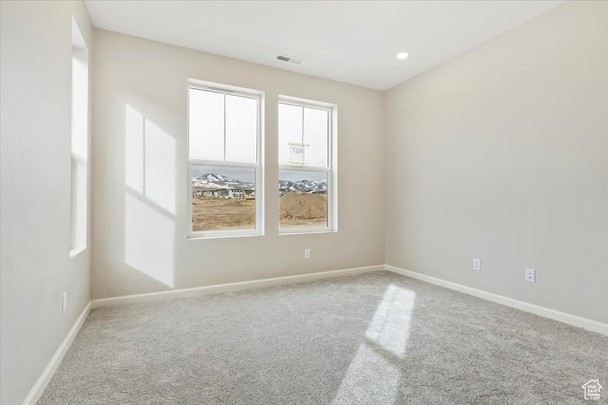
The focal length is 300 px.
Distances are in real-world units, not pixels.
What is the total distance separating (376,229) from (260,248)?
1.79 m

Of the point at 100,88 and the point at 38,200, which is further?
the point at 100,88

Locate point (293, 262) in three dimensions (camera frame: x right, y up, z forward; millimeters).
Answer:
(-140, -772, 3818)

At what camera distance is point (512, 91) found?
2.92 metres

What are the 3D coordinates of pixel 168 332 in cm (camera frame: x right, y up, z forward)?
(-104, -101, 232)

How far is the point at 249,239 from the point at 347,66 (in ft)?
8.01

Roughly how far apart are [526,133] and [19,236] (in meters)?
3.76

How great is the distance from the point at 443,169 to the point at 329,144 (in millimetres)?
1522

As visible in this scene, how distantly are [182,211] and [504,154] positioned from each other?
11.0ft

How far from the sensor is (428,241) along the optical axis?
3803 mm

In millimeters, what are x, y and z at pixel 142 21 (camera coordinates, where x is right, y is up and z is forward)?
(-1505, 1690, 2787)

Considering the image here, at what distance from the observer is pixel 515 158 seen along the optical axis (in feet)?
9.50

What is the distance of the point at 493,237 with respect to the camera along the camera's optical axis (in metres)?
3.08

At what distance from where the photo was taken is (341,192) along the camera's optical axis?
417 cm

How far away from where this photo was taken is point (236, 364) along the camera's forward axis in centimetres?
184

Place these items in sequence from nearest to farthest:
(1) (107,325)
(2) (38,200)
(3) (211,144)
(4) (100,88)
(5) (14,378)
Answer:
1. (5) (14,378)
2. (2) (38,200)
3. (1) (107,325)
4. (4) (100,88)
5. (3) (211,144)

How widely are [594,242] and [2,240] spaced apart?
370 cm

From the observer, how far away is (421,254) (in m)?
3.88

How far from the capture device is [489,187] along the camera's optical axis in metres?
3.12

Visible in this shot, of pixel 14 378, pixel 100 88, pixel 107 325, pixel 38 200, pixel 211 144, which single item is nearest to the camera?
pixel 14 378

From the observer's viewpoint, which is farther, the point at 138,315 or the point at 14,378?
the point at 138,315

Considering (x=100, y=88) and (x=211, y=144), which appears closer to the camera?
(x=100, y=88)

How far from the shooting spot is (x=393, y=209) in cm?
435
